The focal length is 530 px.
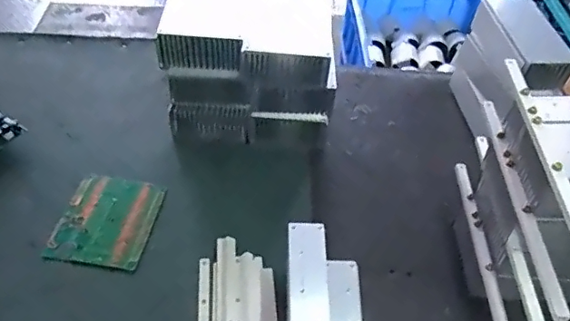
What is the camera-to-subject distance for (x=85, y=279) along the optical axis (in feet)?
2.187

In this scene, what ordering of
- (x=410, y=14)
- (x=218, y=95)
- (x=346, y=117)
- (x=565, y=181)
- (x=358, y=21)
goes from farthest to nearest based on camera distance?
(x=410, y=14) → (x=358, y=21) → (x=346, y=117) → (x=218, y=95) → (x=565, y=181)

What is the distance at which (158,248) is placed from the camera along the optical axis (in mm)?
706

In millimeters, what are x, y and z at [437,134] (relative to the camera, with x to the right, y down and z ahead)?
(265, -45, 913)

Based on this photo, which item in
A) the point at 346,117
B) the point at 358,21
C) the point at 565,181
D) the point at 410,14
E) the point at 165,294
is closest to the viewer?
the point at 565,181

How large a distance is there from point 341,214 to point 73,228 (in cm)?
37.3

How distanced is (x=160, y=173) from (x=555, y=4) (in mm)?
1149

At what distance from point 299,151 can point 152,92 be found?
0.321 m

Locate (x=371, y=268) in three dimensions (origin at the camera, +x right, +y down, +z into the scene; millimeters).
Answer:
(117, 146, 711)

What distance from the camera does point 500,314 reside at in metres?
0.602

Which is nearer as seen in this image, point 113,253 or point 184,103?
point 113,253

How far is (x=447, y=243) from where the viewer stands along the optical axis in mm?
744

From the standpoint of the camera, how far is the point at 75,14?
8.657 feet

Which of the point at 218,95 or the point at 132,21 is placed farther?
the point at 132,21

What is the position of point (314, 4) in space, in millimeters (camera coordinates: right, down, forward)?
(48, -253, 853)

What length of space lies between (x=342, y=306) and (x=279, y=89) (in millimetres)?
346

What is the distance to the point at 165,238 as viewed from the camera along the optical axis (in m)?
0.715

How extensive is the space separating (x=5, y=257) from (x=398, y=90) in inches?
27.89

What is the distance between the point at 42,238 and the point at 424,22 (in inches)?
57.31

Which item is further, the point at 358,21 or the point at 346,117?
the point at 358,21

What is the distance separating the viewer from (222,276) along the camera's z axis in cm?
66.7

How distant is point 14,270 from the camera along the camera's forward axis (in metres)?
0.665

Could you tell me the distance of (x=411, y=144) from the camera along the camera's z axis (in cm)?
89.2
